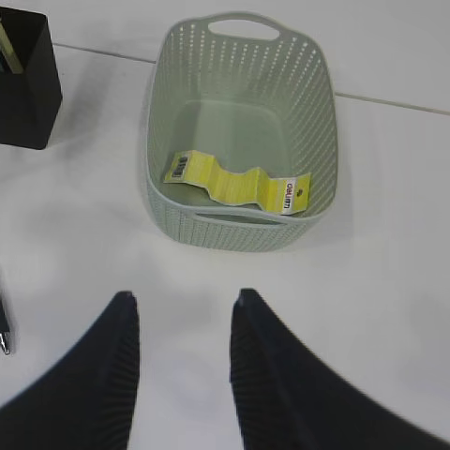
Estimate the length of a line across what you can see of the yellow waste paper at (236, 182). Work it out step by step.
Actual span ~ 13.0 cm
Opposite edges: (170, 169), (308, 197)
Apparent span = sqrt((308 - 170)**2 + (197 - 169)**2) = 141 px
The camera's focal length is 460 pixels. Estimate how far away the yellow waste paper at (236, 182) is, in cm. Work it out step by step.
Depth = focal length * actual span / apparent span = 460 * 13.0 / 141 = 42.4 cm
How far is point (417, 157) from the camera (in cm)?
48.7
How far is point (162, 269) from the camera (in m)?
0.401
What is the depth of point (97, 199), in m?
0.432
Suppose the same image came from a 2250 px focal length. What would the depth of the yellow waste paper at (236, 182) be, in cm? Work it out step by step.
Depth = focal length * actual span / apparent span = 2250 * 13.0 / 141 = 207.4 cm
